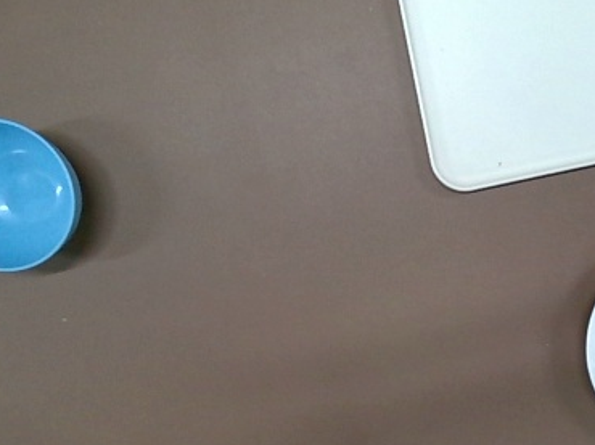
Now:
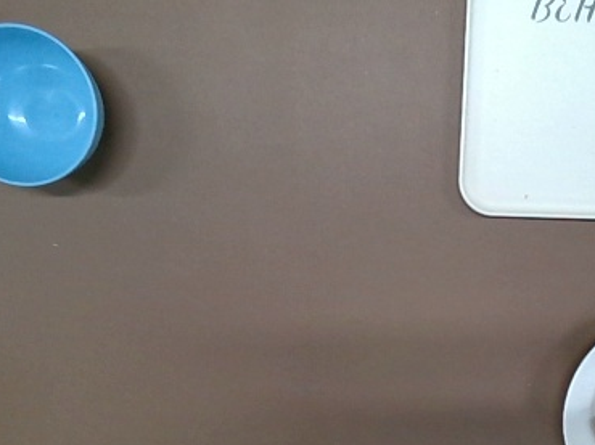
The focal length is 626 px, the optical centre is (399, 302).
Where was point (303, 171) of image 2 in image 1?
[280, 191]
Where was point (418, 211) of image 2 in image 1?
[400, 203]
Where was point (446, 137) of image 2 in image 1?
[409, 125]
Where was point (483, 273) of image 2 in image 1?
[476, 248]
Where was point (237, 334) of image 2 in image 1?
[255, 363]
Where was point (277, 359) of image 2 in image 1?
[299, 377]
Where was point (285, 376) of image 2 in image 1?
[311, 392]
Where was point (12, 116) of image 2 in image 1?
out of view
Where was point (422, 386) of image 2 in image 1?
[444, 371]
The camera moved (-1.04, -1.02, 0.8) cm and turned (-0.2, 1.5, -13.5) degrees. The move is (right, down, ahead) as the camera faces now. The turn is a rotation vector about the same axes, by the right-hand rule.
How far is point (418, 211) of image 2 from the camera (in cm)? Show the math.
In image 1: (400, 203)
Lens distortion: small
With the camera's turn undone = (400, 203) rotated by (0.2, -1.5, 13.5) degrees = (407, 202)
Shift in x = 407 - 418 = -11 px
Pixels from centre = 407 - 399 = 8 px
Depth = (focal length * move right - pixels from centre * move ahead) / shift = (626 * (-1.04) - 8 * 0.8) / (-11) = (-651.04 - 6.4) / (-11) = -657.44 / (-11) = 59.8 cm
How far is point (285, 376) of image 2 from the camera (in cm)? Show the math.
In image 1: (311, 392)
Lens distortion: small
With the camera's turn undone = (311, 392) rotated by (0.2, -1.5, 13.5) degrees = (276, 365)
Shift in y = 365 - 376 = -11 px
Pixels from centre = 365 - 302 = 63 px
Depth = (focal length * move down - pixels from centre * move ahead) / shift = (626 * (-1.02) - 63 * 0.8) / (-11) = (-638.52 - 50.4) / (-11) = -688.92 / (-11) = 62.6 cm
